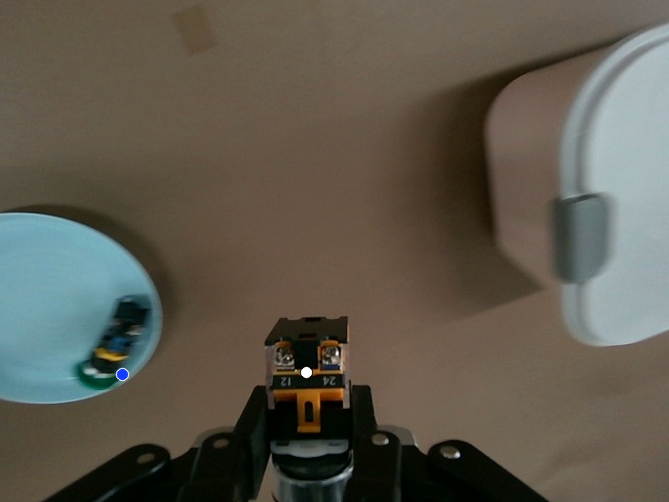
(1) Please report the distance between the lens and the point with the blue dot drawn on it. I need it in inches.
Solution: 15 inches
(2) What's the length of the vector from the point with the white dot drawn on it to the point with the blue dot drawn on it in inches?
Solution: 13 inches
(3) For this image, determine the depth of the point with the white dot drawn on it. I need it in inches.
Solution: 5 inches
